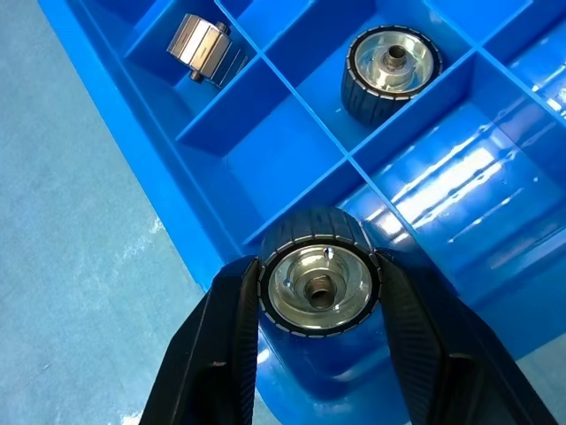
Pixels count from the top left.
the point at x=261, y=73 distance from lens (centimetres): 14.6
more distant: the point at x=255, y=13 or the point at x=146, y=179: point at x=255, y=13
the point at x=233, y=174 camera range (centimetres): 17.5
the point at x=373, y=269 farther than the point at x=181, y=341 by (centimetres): 2.9
